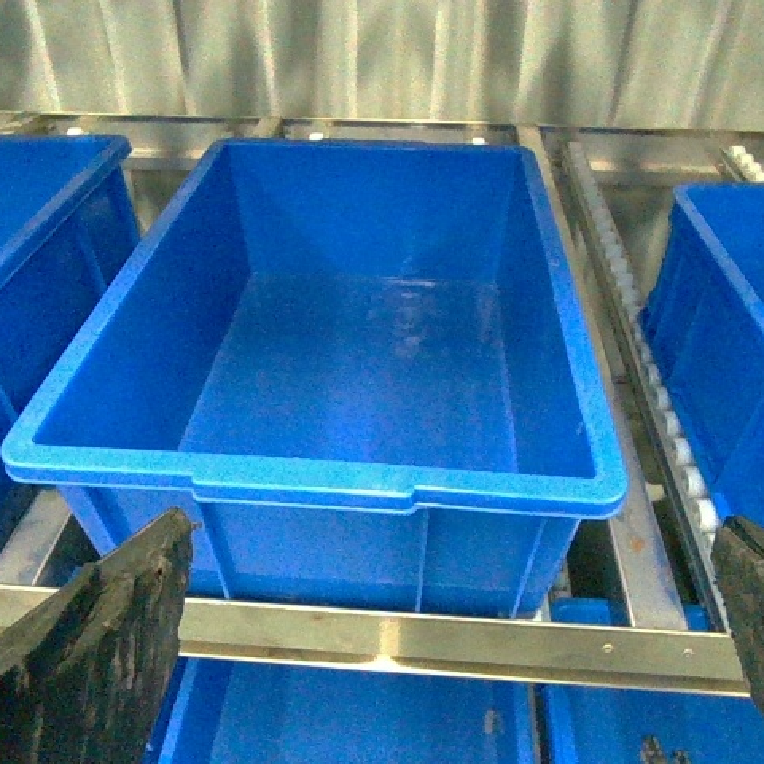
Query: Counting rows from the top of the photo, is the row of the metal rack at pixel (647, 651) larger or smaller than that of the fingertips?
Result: larger
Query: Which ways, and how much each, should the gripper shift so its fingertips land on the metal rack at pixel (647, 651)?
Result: 15.8 centimeters to the right, 28.1 centimeters down, 19.1 centimeters forward
